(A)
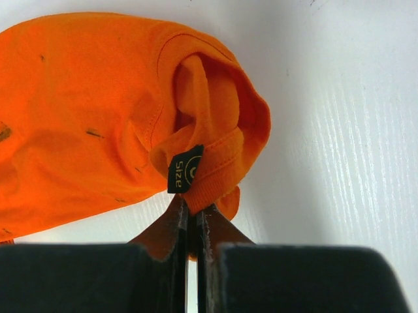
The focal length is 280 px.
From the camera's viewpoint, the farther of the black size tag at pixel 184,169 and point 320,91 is point 320,91.
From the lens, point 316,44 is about 23 centimeters away.
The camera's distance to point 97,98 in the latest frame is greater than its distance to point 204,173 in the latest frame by 12 centimeters.
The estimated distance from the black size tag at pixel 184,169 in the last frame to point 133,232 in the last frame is 20 centimeters.
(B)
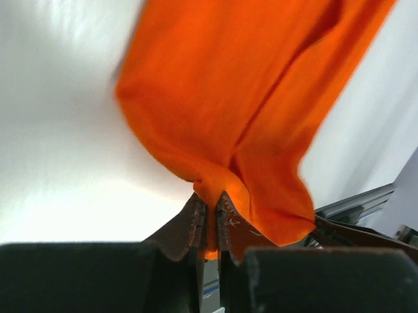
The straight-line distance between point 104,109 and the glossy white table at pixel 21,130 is 4 centimeters.
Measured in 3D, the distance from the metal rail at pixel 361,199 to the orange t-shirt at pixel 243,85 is 48 centimeters.
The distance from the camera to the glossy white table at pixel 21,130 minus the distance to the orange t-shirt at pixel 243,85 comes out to -7 centimeters.
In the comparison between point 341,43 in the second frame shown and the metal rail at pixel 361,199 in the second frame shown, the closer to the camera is point 341,43 in the second frame shown.
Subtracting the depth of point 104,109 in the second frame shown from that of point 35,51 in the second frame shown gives -3 centimeters.
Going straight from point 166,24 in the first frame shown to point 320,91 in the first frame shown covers 13 centimeters.
